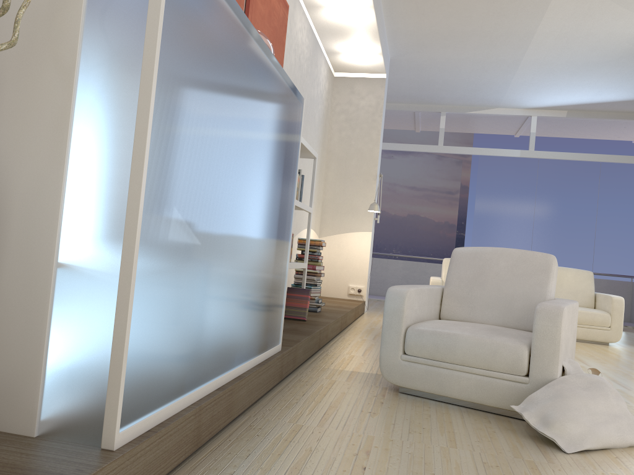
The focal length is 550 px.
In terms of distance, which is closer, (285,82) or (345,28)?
(285,82)

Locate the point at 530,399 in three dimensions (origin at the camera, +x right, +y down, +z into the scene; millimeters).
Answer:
(962, 730, 2475)

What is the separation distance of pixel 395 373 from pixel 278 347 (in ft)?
2.14

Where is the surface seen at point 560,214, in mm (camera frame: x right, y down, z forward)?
(4154, -396, 9362)

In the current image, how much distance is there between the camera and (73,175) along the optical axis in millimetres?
1437

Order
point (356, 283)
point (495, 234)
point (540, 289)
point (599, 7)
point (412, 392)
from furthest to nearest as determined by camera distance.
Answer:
point (495, 234), point (356, 283), point (599, 7), point (540, 289), point (412, 392)

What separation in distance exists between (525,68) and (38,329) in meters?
7.69

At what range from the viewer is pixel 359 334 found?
514 cm

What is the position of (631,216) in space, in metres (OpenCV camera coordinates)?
(5.25, -0.35, 9.15)

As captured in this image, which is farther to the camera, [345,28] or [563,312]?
[345,28]

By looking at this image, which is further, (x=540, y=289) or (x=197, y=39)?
(x=540, y=289)

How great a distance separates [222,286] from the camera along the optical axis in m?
2.03

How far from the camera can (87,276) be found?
55.7 inches

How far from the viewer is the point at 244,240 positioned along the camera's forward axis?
2.24 m

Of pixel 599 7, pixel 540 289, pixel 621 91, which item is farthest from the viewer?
pixel 621 91

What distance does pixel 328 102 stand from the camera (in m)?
7.30

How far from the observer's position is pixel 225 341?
211 centimetres

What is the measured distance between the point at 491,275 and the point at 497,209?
21.6 feet

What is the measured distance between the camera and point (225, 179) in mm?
1961

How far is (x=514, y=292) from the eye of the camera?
10.6 feet

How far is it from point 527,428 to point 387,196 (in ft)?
42.5

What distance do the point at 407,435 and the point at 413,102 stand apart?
8310 mm

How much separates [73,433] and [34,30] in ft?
3.51
